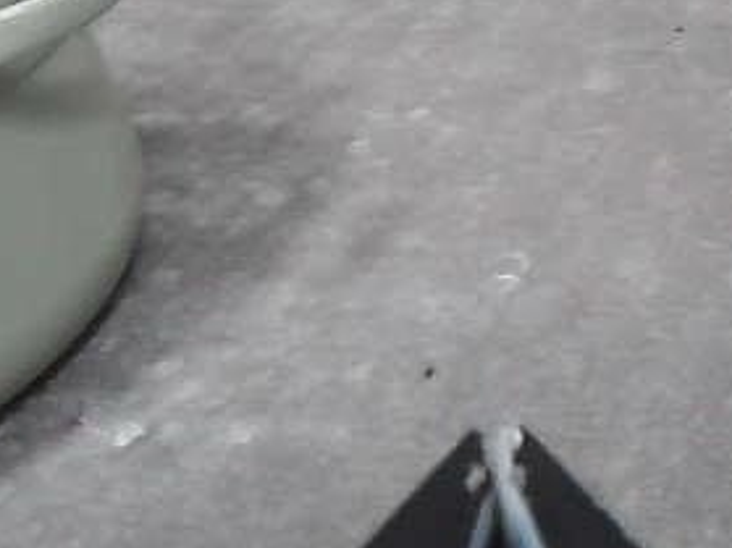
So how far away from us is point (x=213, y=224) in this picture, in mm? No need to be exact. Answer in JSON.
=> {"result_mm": 441}
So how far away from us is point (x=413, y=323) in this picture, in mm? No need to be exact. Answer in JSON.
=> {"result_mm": 365}
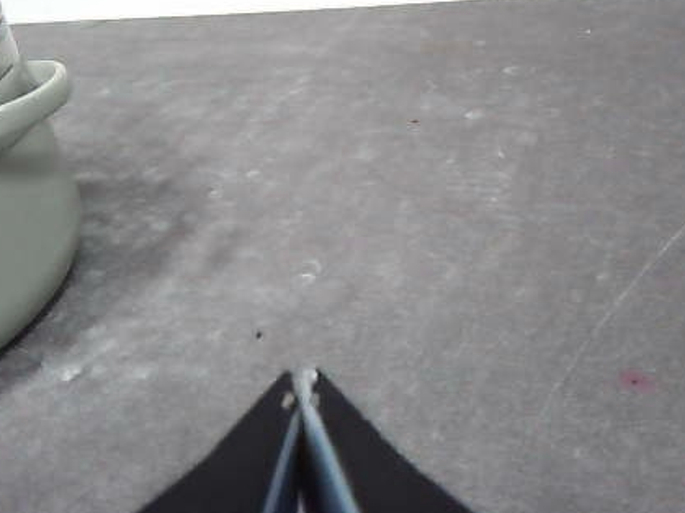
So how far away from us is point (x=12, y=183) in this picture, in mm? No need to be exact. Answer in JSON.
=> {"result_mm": 315}
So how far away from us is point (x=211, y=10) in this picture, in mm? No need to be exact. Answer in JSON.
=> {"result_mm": 828}
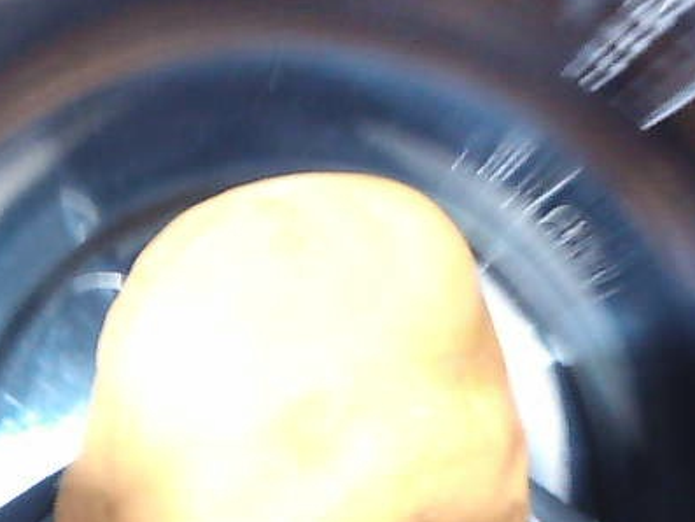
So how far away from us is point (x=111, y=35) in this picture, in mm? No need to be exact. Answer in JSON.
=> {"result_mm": 139}
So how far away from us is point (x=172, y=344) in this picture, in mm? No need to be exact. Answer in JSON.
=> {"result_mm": 83}
